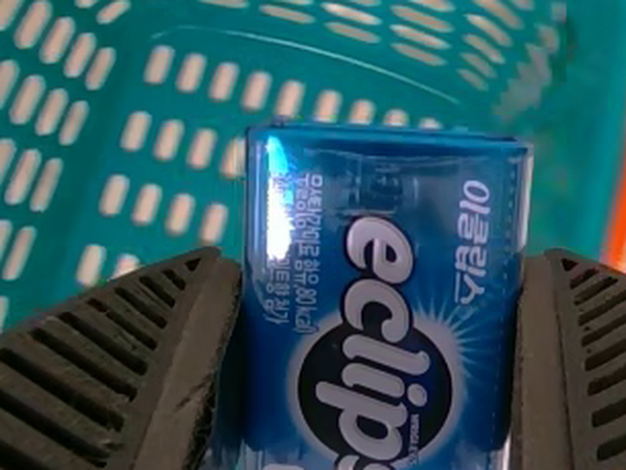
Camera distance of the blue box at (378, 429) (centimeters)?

11.2 cm

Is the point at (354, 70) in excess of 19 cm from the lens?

yes

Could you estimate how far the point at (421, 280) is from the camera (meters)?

0.108 m

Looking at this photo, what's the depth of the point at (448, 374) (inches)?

4.3 in

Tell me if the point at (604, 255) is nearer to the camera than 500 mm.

yes

